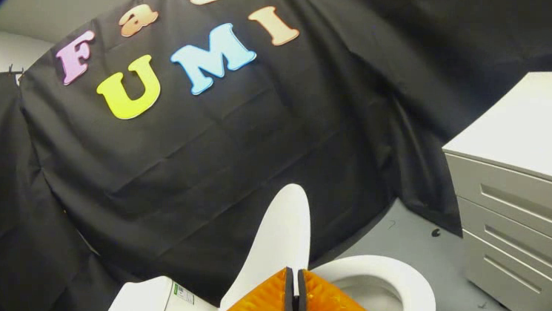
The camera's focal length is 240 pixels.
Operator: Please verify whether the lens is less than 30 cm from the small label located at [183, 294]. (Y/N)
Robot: N
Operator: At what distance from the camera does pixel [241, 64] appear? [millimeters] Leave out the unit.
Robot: 1043
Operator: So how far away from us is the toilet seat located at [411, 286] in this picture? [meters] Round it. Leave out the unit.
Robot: 0.30
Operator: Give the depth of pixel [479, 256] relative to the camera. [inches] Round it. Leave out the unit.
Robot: 15
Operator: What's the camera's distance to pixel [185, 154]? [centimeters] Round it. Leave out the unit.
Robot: 98
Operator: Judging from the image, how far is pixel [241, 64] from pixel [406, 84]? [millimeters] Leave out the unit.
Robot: 745
